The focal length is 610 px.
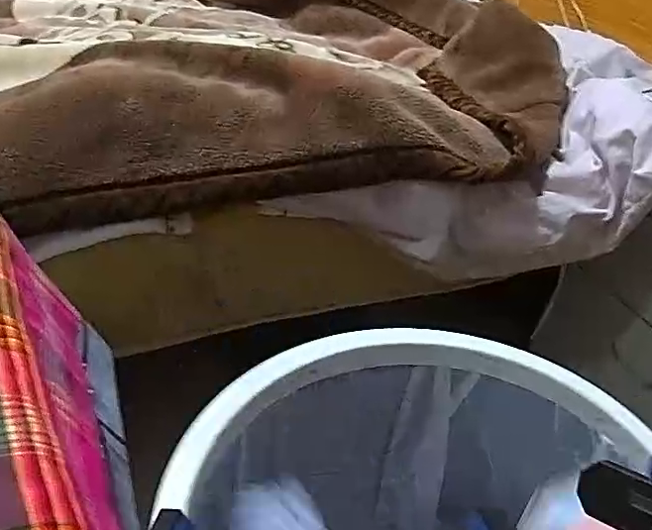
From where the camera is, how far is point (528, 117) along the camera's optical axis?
772 millimetres

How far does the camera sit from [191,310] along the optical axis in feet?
2.146

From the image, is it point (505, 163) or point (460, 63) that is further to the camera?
point (460, 63)

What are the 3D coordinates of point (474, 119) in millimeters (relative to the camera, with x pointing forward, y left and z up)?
(759, -188, 192)

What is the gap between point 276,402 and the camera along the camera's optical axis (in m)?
0.265

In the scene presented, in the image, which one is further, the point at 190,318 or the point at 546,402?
the point at 190,318

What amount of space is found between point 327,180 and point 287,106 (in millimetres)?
94

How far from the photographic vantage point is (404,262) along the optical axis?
73.0 centimetres

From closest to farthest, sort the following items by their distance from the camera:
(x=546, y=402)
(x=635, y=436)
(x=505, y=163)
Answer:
(x=635, y=436) → (x=546, y=402) → (x=505, y=163)

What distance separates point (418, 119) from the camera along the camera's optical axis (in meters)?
0.659

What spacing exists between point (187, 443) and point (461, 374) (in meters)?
0.148

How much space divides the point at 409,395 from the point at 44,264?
411 mm

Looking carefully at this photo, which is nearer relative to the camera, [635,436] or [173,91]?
[635,436]

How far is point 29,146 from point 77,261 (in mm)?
126

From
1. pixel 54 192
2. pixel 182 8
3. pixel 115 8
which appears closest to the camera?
pixel 54 192

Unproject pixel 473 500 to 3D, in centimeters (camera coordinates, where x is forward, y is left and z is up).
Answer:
(33.2, -8.7, -13.7)

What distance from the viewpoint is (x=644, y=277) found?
2.584ft

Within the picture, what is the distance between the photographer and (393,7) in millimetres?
1103

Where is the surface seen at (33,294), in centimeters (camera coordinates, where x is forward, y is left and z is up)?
(34.9, 18.2, -1.3)

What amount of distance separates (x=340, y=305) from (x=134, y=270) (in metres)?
0.259

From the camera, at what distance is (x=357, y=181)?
2.157 ft

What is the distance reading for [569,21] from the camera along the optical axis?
3.997ft

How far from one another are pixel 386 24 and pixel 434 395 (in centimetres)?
94.5
